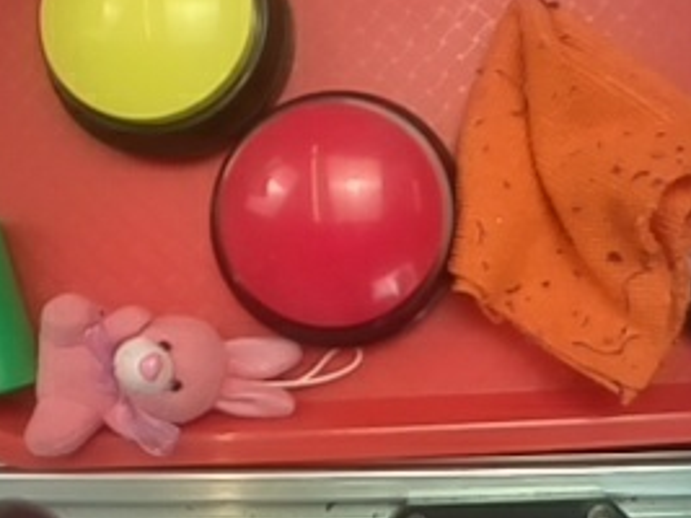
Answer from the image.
Does nudging the yellow button near (153, 16) on its left side, as the camera sees it, move it farther or closer, relative to the red button near (332, 213)? Format: JSON
Answer:
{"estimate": "closer"}
Cutting the photo along a vertical line between the yellow button near (153, 16) and the red button near (332, 213), which half, left or right, would the red button near (332, 213) end up in? Format: JSON
Answer:
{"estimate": "right"}
